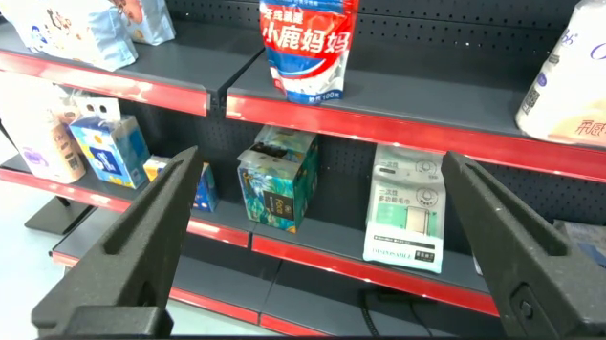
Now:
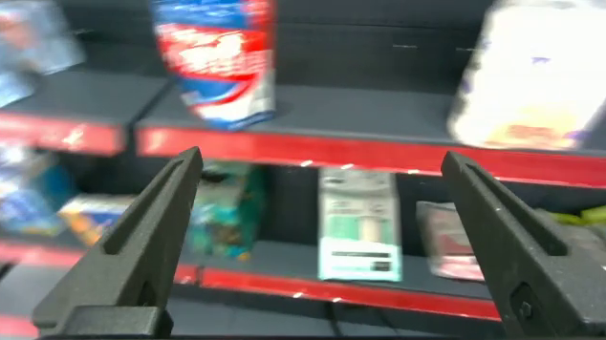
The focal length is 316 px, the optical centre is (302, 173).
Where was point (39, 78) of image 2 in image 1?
[143, 48]
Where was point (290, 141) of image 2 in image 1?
[358, 118]
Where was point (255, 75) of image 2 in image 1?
[335, 55]
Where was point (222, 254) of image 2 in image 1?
[274, 224]
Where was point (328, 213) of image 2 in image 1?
[377, 199]
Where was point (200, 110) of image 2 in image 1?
[283, 82]
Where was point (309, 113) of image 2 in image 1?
[377, 95]
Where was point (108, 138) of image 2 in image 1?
[199, 100]
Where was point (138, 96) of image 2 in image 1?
[225, 68]
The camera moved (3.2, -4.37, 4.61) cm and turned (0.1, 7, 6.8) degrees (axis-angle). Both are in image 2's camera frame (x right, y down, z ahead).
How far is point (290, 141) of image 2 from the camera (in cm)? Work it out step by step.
Match in image 1: (358, 118)
Lens distortion: small
Corrected for the turn = (358, 118) rotated by (-0.1, -7, -6.8) degrees = (312, 115)
Parallax in y = 115 − 141 = -26 px
Pixels from centre = 115 − 173 = -58 px
Depth = (focal length × move down − pixels from centre × move ahead) / parallax = (316 × (-4.37) − (-58) × 4.61) / (-26) = (-1380.92 − (-267.38)) / (-26) = -1113.54 / (-26) = 42.8 cm
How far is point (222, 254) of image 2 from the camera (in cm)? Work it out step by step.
Match in image 1: (274, 224)
Lens distortion: small
Corrected for the turn = (274, 224) rotated by (-0.1, -7, -6.8) degrees = (241, 231)
Parallax in y = 231 − 254 = -23 px
Pixels from centre = 231 − 173 = 58 px
Depth = (focal length × move down − pixels from centre × move ahead) / parallax = (316 × (-4.37) − 58 × 4.61) / (-23) = (-1380.92 − 267.38) / (-23) = -1648.3 / (-23) = 71.7 cm
